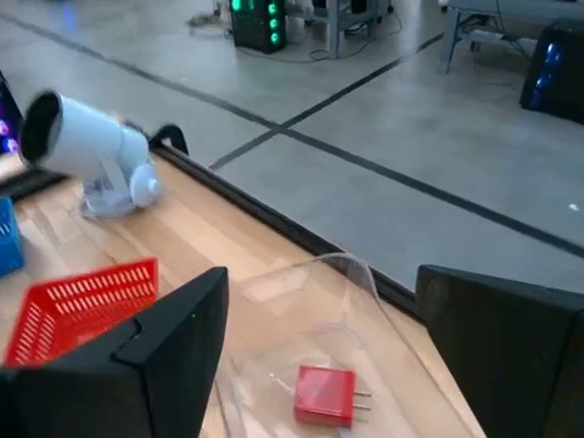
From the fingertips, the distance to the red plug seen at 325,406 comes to 11.8 inches.
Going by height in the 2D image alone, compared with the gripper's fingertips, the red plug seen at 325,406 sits lower.
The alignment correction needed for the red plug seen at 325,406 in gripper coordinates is 0.8 inches to the right and 9.3 inches down.
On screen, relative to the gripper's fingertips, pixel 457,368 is lower.
